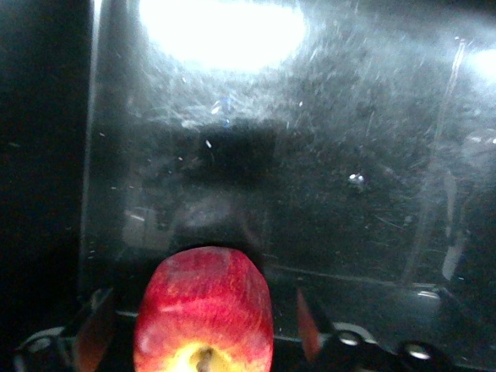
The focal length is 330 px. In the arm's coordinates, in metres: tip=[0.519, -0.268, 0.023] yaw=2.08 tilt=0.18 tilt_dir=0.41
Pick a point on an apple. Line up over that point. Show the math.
Apple: pixel (204, 313)
Going straight down, the gripper lands at: (207, 296)
Gap right in the image: about 0.001 m
Gap up in the image: about 0.010 m (measured parallel to the ground, though from here the point appears below the landing spot)
Image right, in the arm's axes = (cos(yaw), sin(yaw)) = (cos(2.08), sin(2.08)) = (-0.487, 0.873)
Image up, in the arm's axes = (-sin(yaw), cos(yaw)) = (-0.873, -0.487)
Move = gap right * image right + gap up * image up = 0.001 * (-0.487, 0.873) + 0.010 * (-0.873, -0.487) = (-0.009, -0.004) m
New position = tip + move = (0.519, -0.268) + (-0.009, -0.004) = (0.510, -0.272) m
Length of the move = sqrt((-0.009)^2 + (-0.004)^2) = 0.010 m
Lined up to begin with (within 0.02 m)? 0.010 < 0.02, so yes
